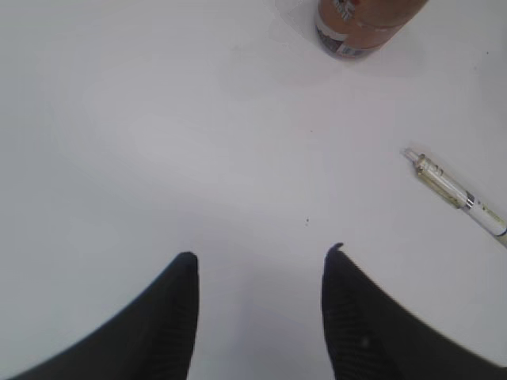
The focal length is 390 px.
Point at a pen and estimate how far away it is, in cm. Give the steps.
Position in the image: (447, 188)
Opposite edges: (451, 203), (463, 188)
Size in the image = sqrt((463 - 451)**2 + (203 - 188)**2) = 19 px
True size ~ 1.4 cm
Distance from the camera = focal length * true size / size in the image = 390 * 1.4 / 19 = 28.7 cm
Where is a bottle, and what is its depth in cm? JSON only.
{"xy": [354, 28], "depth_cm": 24.5}
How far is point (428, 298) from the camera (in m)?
0.292
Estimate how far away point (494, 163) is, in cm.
30.2
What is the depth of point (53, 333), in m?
0.266
